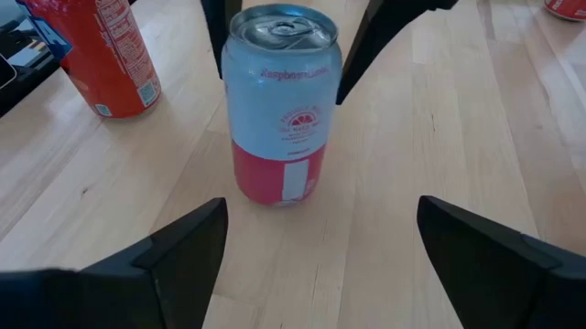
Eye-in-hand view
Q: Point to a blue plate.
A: Can't see any blue plate.
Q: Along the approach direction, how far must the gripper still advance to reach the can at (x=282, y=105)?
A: ~4.7 centimetres.
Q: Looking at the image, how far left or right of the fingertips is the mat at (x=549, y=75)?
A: Not in view.
